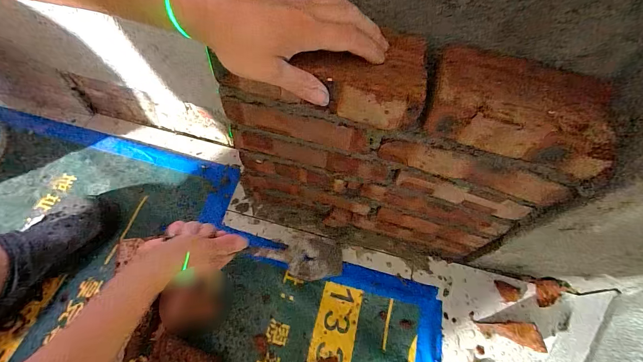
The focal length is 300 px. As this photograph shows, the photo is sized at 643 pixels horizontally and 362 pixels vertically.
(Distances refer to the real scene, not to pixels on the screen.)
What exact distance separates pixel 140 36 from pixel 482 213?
547 millimetres

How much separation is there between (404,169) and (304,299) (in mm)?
282

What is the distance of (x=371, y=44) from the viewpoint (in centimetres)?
27.7

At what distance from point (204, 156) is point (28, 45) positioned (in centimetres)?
34.7

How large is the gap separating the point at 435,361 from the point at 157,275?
0.425 meters

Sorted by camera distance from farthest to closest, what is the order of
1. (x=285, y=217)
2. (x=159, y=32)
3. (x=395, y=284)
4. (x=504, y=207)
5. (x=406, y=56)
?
(x=285, y=217), (x=395, y=284), (x=159, y=32), (x=504, y=207), (x=406, y=56)

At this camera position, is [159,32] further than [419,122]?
Yes

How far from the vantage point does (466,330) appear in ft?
1.610

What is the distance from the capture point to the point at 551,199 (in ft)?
1.098

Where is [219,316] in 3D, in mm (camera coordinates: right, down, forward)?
(-162, 216, 474)

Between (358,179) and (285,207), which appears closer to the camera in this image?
(358,179)

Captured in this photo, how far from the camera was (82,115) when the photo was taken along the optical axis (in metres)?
0.675

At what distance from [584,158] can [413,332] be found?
34.9 cm

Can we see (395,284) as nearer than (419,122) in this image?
No

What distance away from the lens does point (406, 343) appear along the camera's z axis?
476mm

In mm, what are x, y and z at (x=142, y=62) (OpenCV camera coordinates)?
(-295, -196, 491)

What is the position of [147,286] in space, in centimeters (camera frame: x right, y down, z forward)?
(-20.3, 12.3, 34.9)

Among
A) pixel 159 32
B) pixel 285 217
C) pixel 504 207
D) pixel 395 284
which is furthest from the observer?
pixel 285 217

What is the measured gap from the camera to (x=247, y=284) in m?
0.510

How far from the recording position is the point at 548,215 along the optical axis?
345 mm

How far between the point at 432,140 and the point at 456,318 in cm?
34.7

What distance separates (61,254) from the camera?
1.601 feet

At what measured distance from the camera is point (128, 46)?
0.469 m
